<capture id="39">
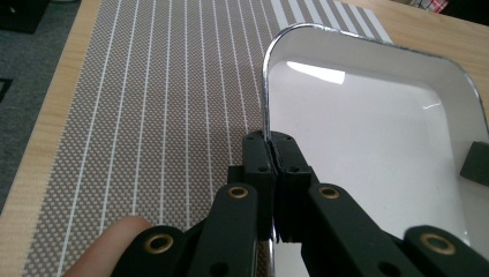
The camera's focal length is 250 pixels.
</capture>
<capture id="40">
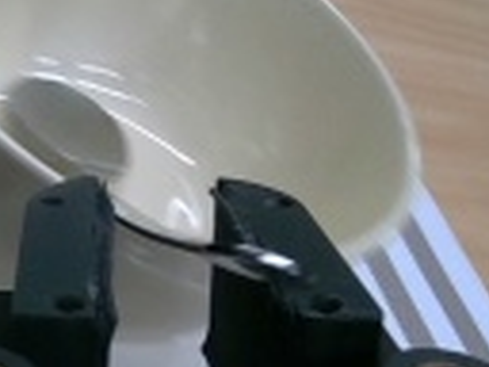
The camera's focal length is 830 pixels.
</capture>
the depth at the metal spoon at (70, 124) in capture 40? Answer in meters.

0.205 m.

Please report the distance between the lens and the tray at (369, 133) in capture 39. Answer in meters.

Approximately 0.147 m.

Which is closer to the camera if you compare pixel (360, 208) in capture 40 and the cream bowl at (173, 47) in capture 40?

Pixel (360, 208) in capture 40 is nearer.

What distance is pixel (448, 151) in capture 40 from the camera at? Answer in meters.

It's roughly 0.353 m from the lens.

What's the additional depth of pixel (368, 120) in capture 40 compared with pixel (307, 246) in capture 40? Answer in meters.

Around 0.114 m deeper.

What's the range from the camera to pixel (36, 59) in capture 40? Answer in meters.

0.214 m or so.

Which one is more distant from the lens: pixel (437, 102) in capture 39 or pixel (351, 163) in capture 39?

Pixel (437, 102) in capture 39 sits farther back.

